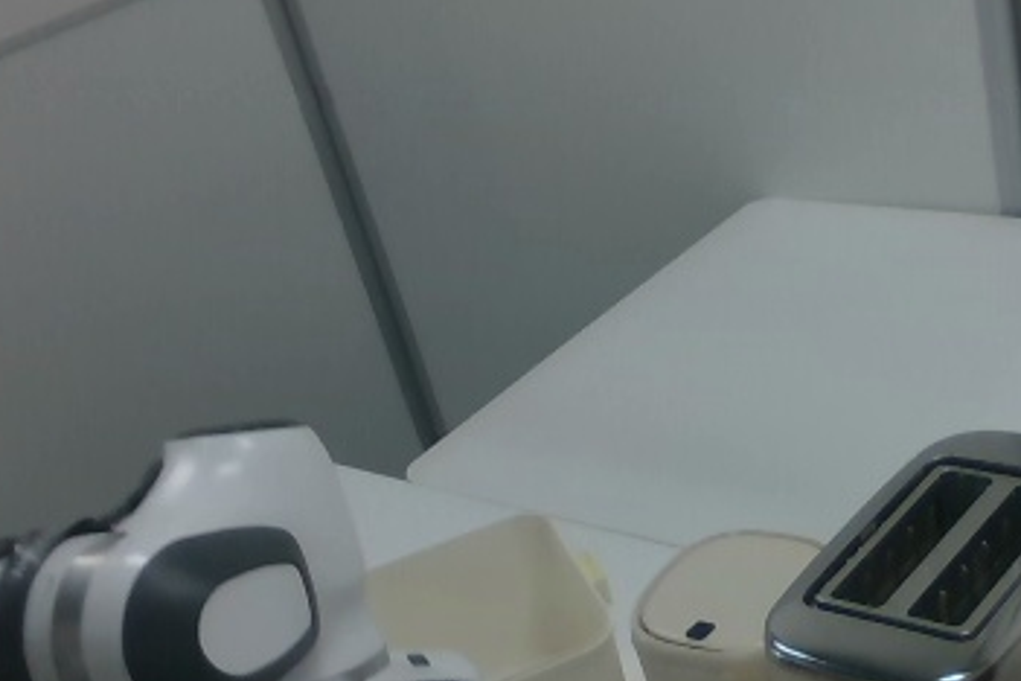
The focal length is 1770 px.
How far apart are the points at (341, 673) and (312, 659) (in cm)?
1.7
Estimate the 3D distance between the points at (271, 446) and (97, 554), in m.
0.100
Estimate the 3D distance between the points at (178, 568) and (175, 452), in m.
0.088
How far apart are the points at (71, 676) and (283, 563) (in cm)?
10.9
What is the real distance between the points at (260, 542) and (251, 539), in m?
0.004
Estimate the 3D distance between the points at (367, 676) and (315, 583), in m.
0.059
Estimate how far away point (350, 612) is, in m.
0.907
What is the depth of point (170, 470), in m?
0.860
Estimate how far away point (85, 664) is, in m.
0.801
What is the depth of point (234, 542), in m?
0.831
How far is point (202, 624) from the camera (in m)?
0.800
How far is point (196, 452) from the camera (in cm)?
86.0
